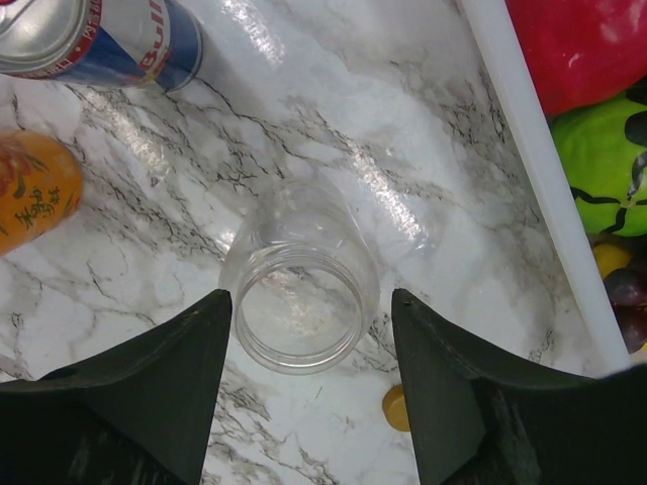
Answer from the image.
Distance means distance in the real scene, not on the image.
how far apart pixel (185, 191) and pixel (137, 432)
No need to be exact.
Answer:
Around 8in, point to point.
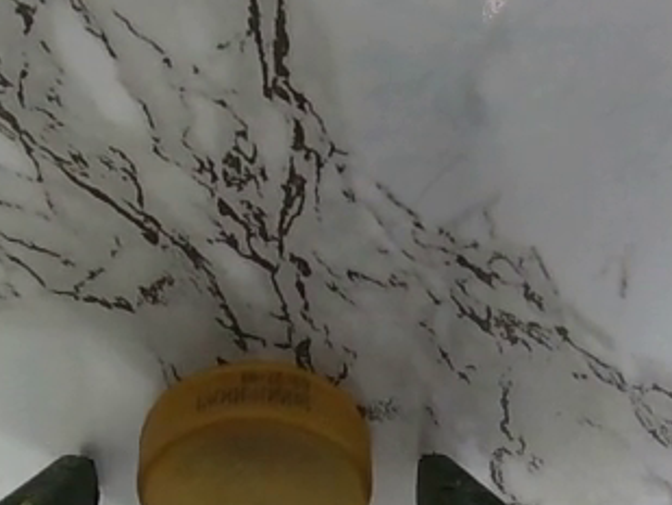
how far apart pixel (129, 14) and pixel (214, 207)
No need to be exact.
Answer:
Around 1in, point to point.
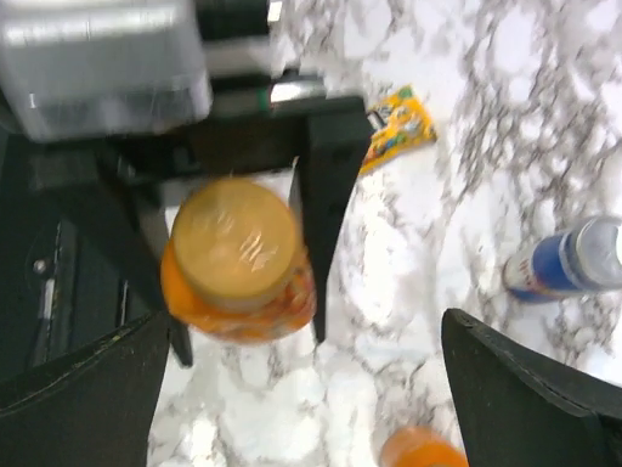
how far apart pixel (497, 110) and pixel (450, 214)
No need to be exact.
Answer:
Around 5in, point to point.
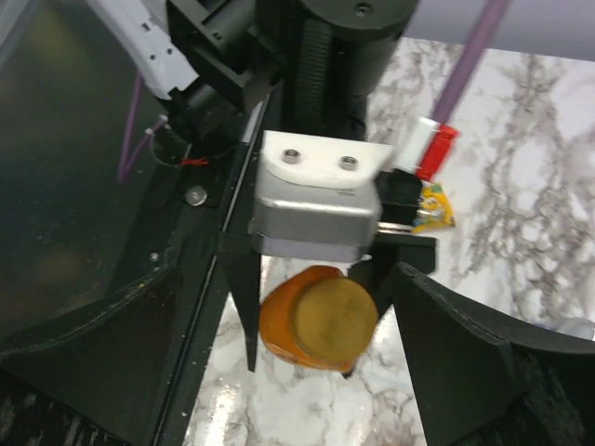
how far apart pixel (207, 155) and pixel (416, 279)
No need to be exact.
Answer:
Around 18in, point to point.
